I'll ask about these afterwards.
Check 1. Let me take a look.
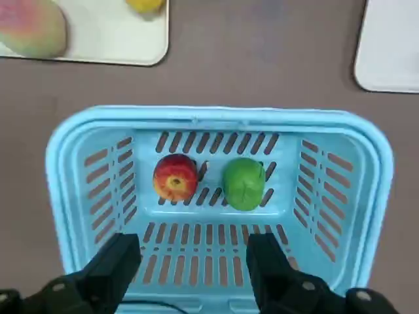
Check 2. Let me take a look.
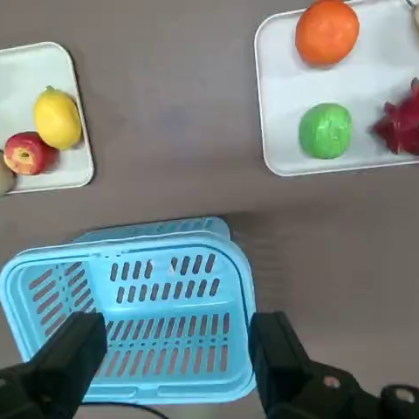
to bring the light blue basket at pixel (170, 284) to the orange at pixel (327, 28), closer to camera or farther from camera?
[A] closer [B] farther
[A]
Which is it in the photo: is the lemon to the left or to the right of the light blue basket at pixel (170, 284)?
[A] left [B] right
[A]
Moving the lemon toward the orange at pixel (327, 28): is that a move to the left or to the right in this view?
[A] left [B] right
[B]
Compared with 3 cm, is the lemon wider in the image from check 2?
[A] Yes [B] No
[A]
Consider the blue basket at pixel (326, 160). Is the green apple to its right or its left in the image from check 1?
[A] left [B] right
[A]
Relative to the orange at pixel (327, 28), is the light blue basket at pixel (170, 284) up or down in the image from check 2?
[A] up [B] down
[B]
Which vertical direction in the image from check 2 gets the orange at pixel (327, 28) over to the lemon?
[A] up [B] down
[B]
